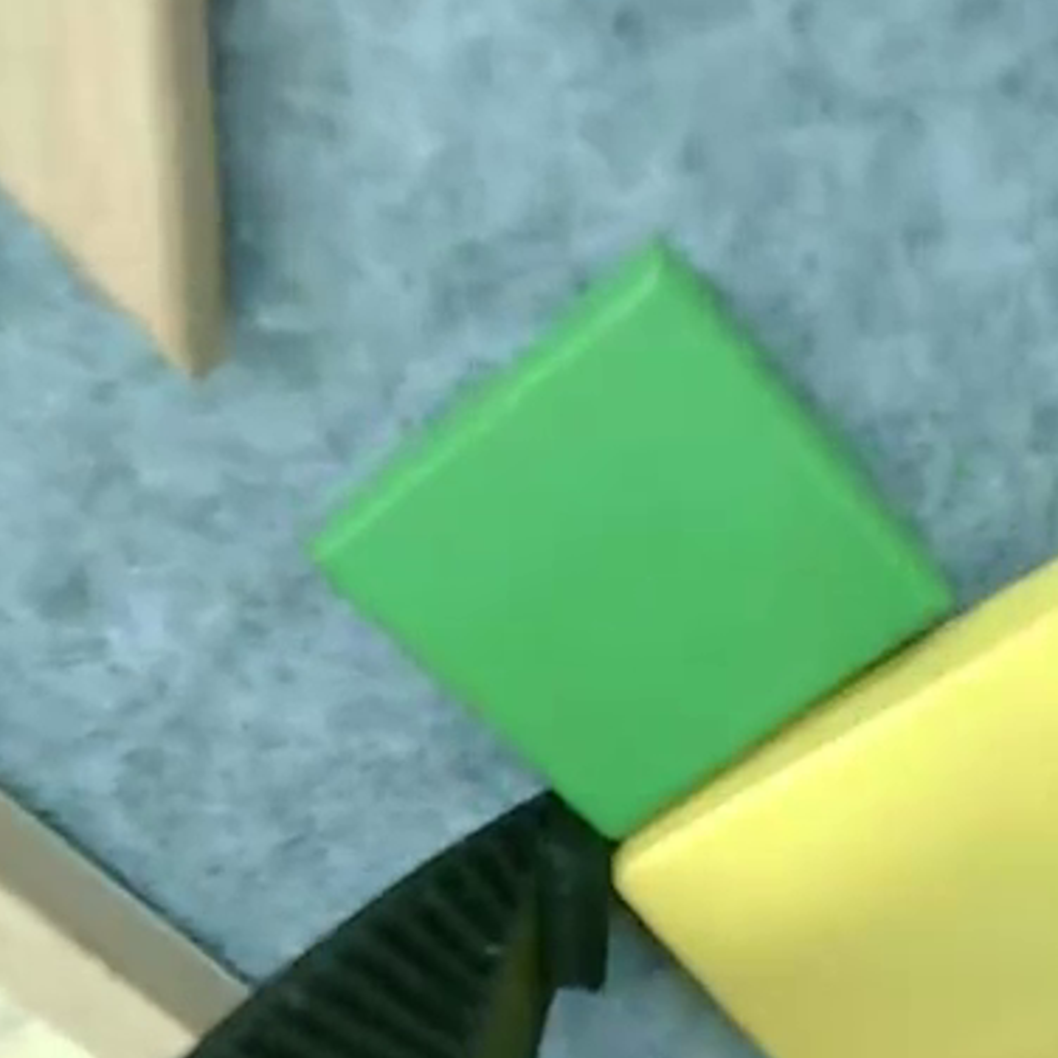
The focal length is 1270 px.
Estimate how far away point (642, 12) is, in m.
0.087
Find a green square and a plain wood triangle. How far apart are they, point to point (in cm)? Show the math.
Green square: pixel (623, 538), depth ≈ 9.2 cm
Plain wood triangle: pixel (35, 77), depth ≈ 8.0 cm
Gap across the image ≈ 4.6 cm
Depth gap = 9.2 - 8.0 = 1.2 cm
Total distance = √(gap across the image² + depth gap²) = √(4.6² + 1.2²) = 4.8 cm
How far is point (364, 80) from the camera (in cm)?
8.9
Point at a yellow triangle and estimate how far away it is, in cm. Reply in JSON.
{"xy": [989, 808], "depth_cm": 10.0}
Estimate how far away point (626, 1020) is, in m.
0.123
